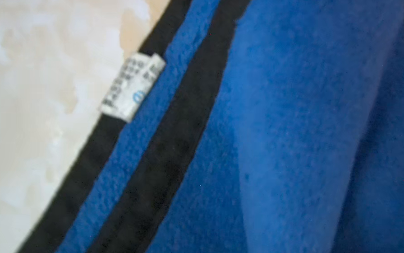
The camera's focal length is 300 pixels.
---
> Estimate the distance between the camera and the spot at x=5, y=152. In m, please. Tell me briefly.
Estimated at 0.14 m.
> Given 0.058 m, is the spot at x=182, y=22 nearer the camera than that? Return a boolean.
False
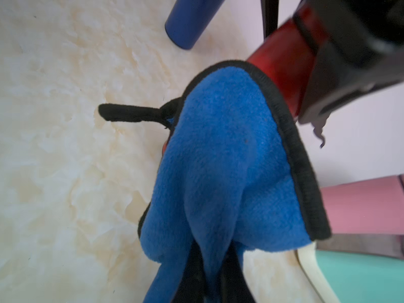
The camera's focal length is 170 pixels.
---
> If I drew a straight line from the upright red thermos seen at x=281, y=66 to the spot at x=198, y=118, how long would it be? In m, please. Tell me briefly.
About 0.06 m.
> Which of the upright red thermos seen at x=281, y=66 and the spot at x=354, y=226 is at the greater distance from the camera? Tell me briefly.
The spot at x=354, y=226, by depth.
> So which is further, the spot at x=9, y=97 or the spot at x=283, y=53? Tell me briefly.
Looks like the spot at x=9, y=97.
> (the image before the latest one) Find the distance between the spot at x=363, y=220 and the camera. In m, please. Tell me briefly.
That's 0.09 m.
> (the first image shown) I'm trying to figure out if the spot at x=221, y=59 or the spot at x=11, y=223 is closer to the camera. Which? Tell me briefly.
I'd say the spot at x=221, y=59.
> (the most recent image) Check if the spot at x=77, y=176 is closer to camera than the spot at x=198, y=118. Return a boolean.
False
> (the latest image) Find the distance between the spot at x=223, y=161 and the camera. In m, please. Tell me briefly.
The camera is 0.08 m from the spot at x=223, y=161.
